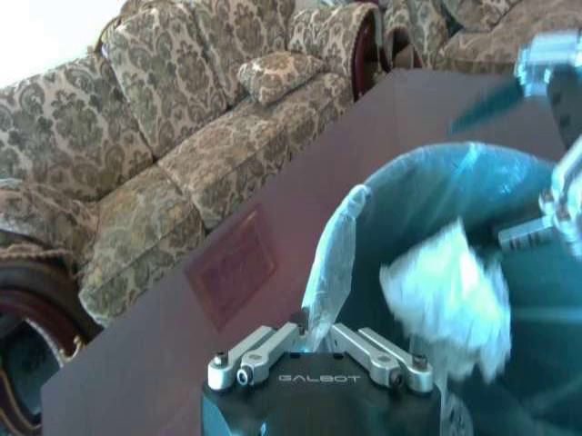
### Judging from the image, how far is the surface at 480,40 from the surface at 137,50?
Straight line: 1.93 m.

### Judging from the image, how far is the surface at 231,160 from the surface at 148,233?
Straight line: 0.46 m.

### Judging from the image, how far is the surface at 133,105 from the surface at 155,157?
Straight line: 0.25 m.

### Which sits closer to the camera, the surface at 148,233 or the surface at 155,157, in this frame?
The surface at 148,233 is the nearer one.

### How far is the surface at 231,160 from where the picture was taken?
Approximately 1.48 m.

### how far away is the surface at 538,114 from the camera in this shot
Roughly 0.96 m from the viewpoint.

